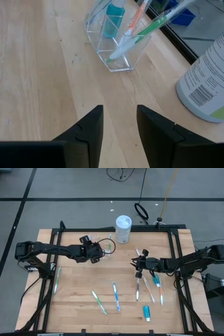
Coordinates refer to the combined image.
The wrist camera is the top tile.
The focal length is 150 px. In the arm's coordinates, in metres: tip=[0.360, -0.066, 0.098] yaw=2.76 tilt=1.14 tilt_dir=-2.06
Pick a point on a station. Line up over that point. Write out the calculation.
Station: pixel (115, 40)
Spot straight below the gripper: (95, 156)
Gap right in the picture ≈ 0.033 m
Gap up in the picture ≈ 0.257 m
Picture right, in the arm's axes = (cos(yaw), sin(yaw)) = (cos(2.76), sin(2.76)) = (-0.928, 0.372)
Picture up, in the arm's axes = (-sin(yaw), cos(yaw)) = (-0.372, -0.928)
Move = gap right × picture right + gap up × picture up = 0.033 × (-0.928, 0.372) + 0.257 × (-0.372, -0.928) = (-0.126, -0.226) m
Goal = tip + move = (0.360, -0.066) + (-0.126, -0.226) = (0.234, -0.292) m
Distance to move = √((-0.126)² + (-0.226)²) = 0.259 m
Lined up before the move (within 0.02 m)? 0.259 ≥ 0.02, so no
